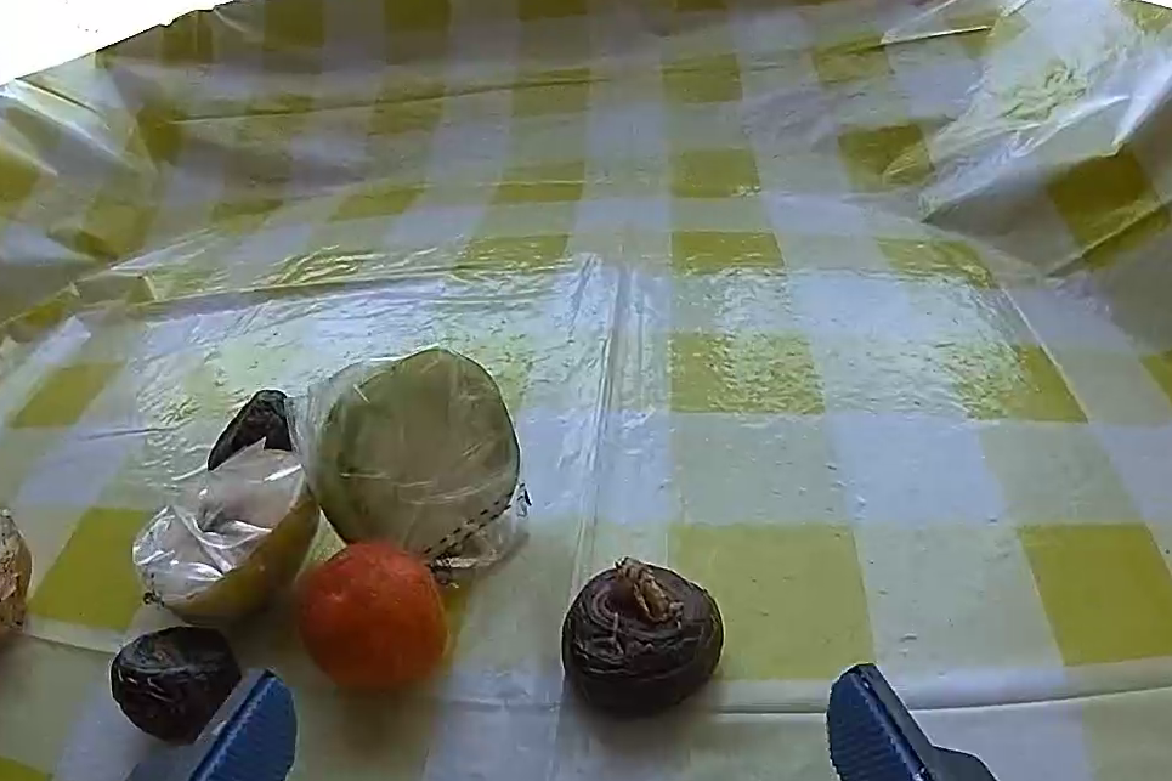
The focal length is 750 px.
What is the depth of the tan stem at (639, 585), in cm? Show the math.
True span ≈ 1.9 cm
Edge pixels: (620, 561), (667, 621)
Span in the image = √((667 − 620)² + (621 − 561)²) = 76 px
Depth = focal length × true span ÷ span in the image = 750 × 1.9 ÷ 76 = 18.8 cm
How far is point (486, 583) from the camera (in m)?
0.21
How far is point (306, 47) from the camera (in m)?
0.54
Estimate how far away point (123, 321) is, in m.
0.39
